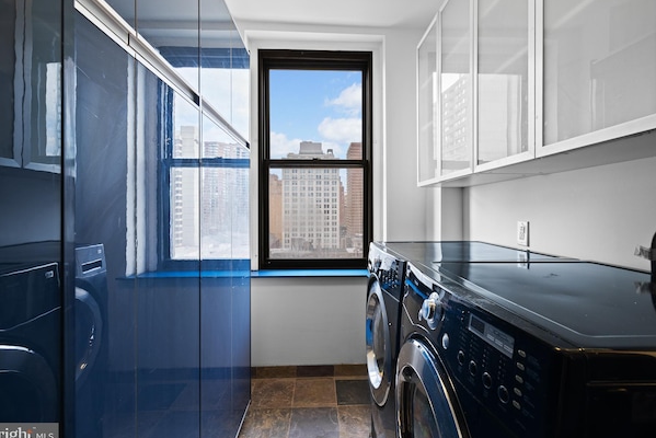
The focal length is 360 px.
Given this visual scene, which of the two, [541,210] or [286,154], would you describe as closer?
[541,210]

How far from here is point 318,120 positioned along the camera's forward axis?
9.50ft

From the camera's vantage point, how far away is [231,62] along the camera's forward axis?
1.77 meters

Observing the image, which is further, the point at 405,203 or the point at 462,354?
the point at 405,203

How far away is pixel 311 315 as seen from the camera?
269cm

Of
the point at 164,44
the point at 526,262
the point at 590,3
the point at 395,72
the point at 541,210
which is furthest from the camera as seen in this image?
the point at 395,72

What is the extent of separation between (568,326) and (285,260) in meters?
2.42

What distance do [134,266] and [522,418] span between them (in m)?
0.84

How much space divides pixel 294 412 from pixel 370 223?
1.45 meters

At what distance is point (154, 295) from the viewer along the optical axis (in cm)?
97

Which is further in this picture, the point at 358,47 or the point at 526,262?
the point at 358,47

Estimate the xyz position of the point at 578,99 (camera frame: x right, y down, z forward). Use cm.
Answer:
(63, -30, 89)

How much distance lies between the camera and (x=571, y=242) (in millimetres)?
1374

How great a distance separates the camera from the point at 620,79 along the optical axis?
0.77 m

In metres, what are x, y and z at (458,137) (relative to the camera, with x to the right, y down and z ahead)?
(0.61, -0.38, 1.65)

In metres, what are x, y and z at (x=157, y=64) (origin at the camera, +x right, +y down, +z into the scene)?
(-0.46, -0.42, 0.97)

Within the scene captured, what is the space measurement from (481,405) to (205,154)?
1.16m

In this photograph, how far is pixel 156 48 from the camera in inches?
38.0

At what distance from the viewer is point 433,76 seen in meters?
2.01

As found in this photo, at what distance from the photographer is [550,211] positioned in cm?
150

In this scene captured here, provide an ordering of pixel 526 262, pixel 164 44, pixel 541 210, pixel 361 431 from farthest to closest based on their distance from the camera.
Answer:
1. pixel 361 431
2. pixel 541 210
3. pixel 526 262
4. pixel 164 44

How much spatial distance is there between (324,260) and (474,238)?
117 cm

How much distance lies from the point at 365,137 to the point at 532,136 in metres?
1.92
